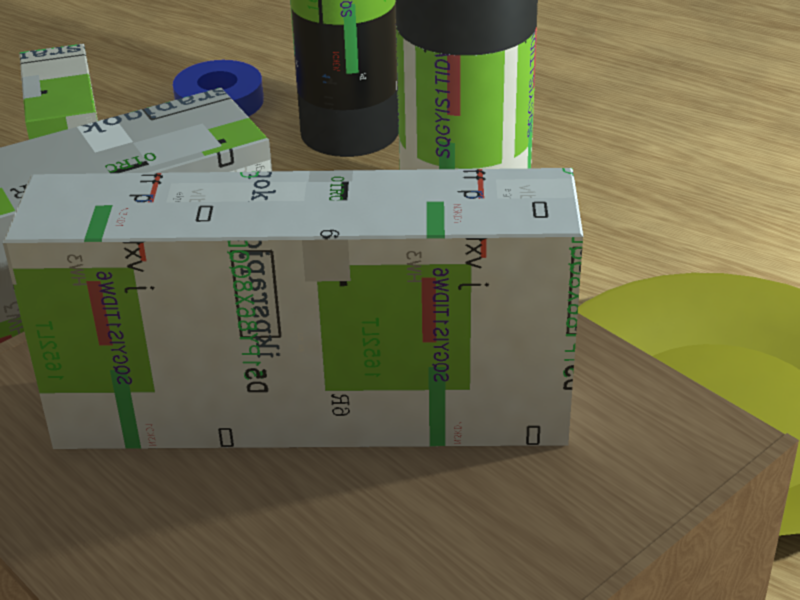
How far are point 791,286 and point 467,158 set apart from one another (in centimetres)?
21.6

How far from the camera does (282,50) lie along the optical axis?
3.831 ft

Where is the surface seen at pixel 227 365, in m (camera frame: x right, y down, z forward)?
(-0.059, 0.022, 0.470)

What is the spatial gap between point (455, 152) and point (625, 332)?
0.155 meters

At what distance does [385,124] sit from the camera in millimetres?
1028

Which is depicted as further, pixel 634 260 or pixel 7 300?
pixel 634 260

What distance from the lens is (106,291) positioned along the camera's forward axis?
452 mm

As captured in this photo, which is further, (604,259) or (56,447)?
(604,259)

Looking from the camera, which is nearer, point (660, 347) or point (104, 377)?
point (104, 377)

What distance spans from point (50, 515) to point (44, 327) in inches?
2.57

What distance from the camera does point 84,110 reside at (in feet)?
2.501

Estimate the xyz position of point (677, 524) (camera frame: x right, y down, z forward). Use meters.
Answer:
(0.093, 0.075, 0.461)

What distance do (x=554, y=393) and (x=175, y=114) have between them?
11.95 inches

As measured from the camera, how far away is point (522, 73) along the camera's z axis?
85.0 centimetres

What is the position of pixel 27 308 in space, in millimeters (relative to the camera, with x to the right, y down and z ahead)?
(-123, 3, 456)

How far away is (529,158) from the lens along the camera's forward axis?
35.56 inches

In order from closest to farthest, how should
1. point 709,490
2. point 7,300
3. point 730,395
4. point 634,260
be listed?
point 709,490 → point 7,300 → point 730,395 → point 634,260

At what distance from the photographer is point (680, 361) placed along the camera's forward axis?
83.0 cm

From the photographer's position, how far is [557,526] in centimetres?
46.2

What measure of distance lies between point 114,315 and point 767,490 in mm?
237

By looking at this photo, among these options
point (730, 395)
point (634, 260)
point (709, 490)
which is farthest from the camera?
point (634, 260)

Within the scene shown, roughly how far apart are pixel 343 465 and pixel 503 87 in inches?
16.26

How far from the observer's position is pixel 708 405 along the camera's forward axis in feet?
1.664
